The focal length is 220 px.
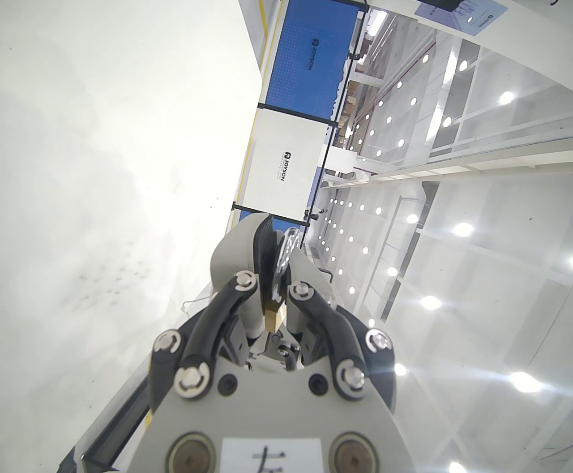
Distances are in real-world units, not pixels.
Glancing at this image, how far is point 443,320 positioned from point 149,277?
751.0 cm

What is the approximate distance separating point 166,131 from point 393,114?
1058.4 cm

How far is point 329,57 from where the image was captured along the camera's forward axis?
238.6cm

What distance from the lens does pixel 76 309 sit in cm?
18.1

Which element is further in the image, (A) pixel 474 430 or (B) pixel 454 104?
(B) pixel 454 104

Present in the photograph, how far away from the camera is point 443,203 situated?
6645mm

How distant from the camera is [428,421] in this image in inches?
210.57

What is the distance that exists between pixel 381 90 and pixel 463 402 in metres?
10.848

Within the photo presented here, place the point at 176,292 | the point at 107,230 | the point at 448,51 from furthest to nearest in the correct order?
the point at 448,51 > the point at 176,292 > the point at 107,230

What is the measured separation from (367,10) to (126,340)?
11.416 feet

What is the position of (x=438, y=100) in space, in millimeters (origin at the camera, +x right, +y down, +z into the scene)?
(5110, -4352, 6474)

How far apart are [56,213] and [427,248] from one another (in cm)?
830.7

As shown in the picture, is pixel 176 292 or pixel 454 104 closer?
pixel 176 292

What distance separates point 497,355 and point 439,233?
3530 millimetres

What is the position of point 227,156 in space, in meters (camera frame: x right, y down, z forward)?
(-0.112, -0.176, 0.463)

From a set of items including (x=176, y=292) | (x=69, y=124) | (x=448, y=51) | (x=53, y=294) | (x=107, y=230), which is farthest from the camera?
(x=448, y=51)

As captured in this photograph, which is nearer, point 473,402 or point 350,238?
point 473,402

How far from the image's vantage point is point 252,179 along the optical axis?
2931mm

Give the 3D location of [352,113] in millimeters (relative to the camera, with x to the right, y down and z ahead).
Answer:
(3189, -5298, 9082)

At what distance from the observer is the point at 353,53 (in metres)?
2.348

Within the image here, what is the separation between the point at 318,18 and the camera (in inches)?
89.60

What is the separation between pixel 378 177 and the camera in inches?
322.86

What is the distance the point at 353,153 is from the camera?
26.973 feet
